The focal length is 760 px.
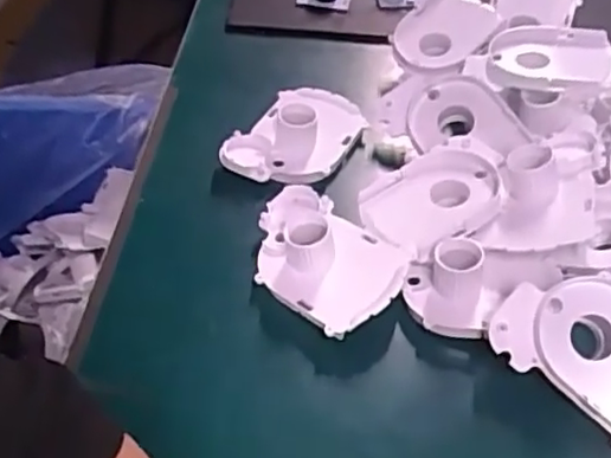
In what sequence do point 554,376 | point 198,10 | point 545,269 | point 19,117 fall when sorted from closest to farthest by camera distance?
1. point 554,376
2. point 545,269
3. point 198,10
4. point 19,117

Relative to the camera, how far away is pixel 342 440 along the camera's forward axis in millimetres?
389

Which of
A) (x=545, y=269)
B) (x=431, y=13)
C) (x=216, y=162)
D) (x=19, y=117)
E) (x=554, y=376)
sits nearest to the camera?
(x=554, y=376)

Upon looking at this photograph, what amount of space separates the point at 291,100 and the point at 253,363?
20.4 centimetres

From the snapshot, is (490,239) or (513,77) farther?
(513,77)

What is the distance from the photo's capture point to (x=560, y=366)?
39.5 centimetres

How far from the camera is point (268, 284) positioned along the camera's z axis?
0.436 metres

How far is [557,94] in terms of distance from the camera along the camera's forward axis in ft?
1.667

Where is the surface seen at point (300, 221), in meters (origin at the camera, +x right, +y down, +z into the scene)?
(-0.003, -0.004, 0.440)

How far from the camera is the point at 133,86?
779mm

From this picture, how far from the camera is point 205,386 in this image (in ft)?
1.344

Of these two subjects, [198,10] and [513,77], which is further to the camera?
[198,10]

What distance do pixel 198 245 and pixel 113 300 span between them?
62 mm

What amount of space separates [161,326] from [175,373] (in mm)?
32

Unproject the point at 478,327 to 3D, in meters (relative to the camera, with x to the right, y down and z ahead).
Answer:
(0.094, 0.053, 0.415)

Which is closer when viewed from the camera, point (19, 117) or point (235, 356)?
point (235, 356)

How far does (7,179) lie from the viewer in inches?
30.69

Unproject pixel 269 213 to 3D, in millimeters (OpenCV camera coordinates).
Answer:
(-22, -9, 464)

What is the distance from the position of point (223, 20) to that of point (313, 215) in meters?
0.269

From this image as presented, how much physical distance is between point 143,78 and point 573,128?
44.2 centimetres

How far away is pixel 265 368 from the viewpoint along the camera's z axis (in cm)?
41.6

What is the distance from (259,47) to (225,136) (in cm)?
12.8

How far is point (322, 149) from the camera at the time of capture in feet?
1.659
